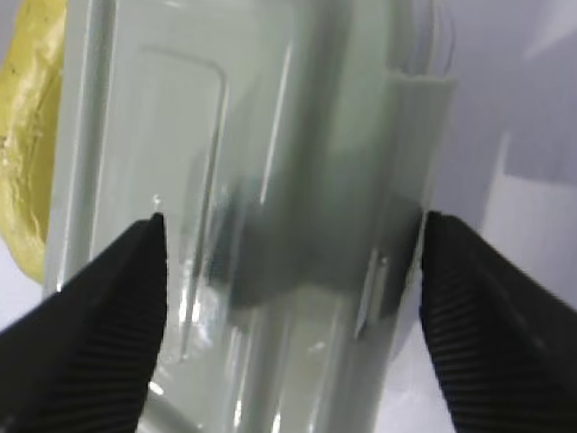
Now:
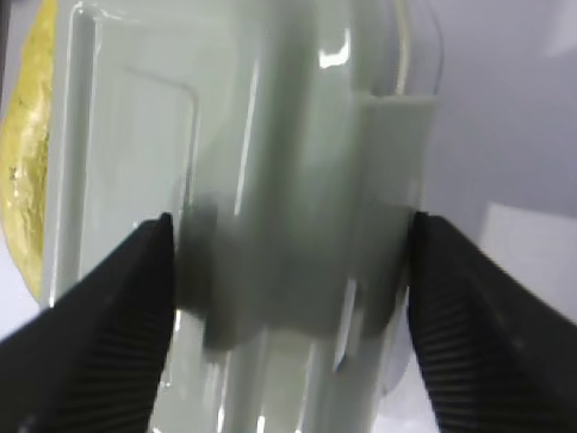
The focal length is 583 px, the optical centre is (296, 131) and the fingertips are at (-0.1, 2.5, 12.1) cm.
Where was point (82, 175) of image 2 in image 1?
[98, 150]
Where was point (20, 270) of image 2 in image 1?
[7, 241]
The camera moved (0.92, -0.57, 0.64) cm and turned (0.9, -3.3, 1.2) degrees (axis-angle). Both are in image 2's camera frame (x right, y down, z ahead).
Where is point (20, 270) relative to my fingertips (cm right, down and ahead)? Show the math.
Match in image 1: (7, 241)
Lens distortion: small
Corrected for the turn = (7, 241) rotated by (-0.9, 3.3, -1.2) degrees = (49, 253)
Disparity in x = 49 - 20 = 29 px
Pixels from centre = 49 - 296 = -247 px
Depth = (focal length * move right - pixels from centre * move ahead) / disparity = (583 * 0.92 - (-247) * 0.64) / 29 = (536.36 - (-158.08)) / 29 = 694.44 / 29 = 23.9 cm
Right of the camera: about -11.2 cm
Down from the camera: about 5.6 cm
From the fingertips = (right, down, depth) - fingertips = (-11.2, 5.6, 23.9) - (-0.1, 2.5, 12.1) = (-11.1, 3.1, 11.8) cm
Would closing now pinch that exact spot? no
